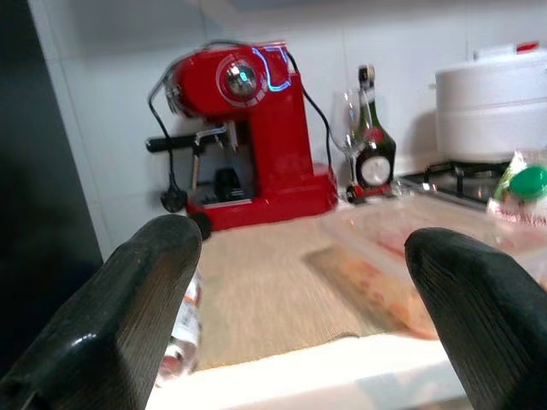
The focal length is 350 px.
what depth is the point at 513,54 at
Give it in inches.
22.8 inches
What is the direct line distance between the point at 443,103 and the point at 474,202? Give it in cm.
22.9 centimetres
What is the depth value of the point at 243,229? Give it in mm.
563 millimetres
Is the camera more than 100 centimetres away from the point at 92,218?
no
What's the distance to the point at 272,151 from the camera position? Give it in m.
0.557 metres
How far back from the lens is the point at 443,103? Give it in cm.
63.6 centimetres
